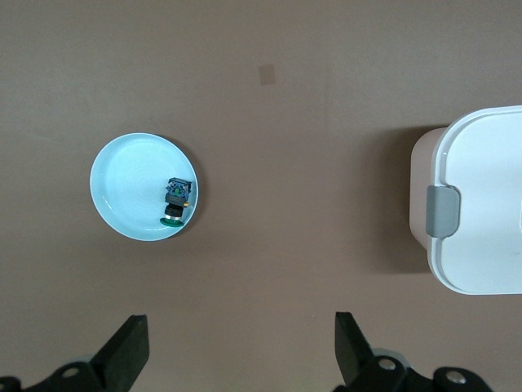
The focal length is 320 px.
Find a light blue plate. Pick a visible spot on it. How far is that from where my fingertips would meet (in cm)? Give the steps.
Where the fingertips would meet: at (243, 319), depth ≈ 16.4 cm
Light blue plate: at (133, 169), depth ≈ 54.1 cm
Ahead = object depth - fingertip depth = 54.1 - 16.4 = 37.7 cm
Right of the fingertips ≈ -21.3 cm
Down from the fingertips ≈ -11.4 cm
Distance = √(ahead² + right² + down²) = √(37.7² + (-21.3)² + (-11.4)²) = 44.8 cm
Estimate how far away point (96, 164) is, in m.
0.53
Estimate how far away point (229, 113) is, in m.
0.52
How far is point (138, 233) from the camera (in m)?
0.56
